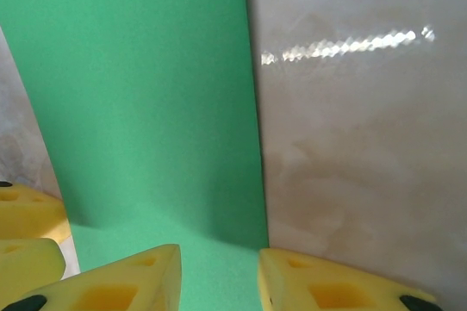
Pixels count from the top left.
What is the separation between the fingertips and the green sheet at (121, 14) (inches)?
~2.9 inches
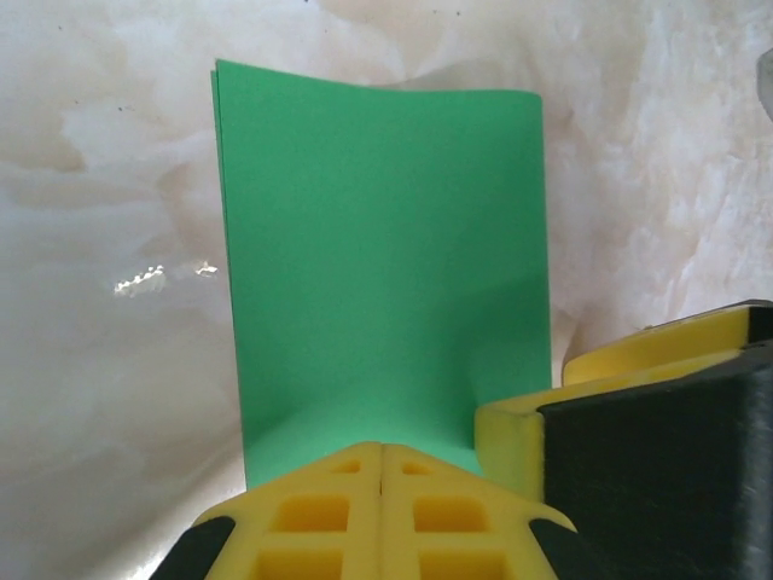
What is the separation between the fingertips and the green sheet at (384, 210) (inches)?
~2.4 inches
